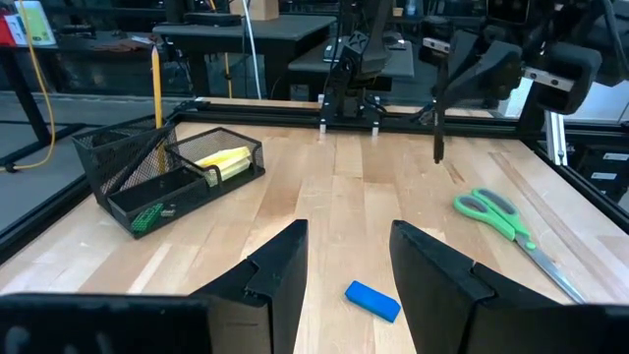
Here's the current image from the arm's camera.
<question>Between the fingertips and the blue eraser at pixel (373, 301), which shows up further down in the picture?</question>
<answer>the blue eraser at pixel (373, 301)</answer>
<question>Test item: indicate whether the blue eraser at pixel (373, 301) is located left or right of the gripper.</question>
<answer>right</answer>
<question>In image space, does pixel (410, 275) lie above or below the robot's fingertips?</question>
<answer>below</answer>
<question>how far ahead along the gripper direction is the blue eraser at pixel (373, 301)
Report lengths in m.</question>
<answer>0.142</answer>
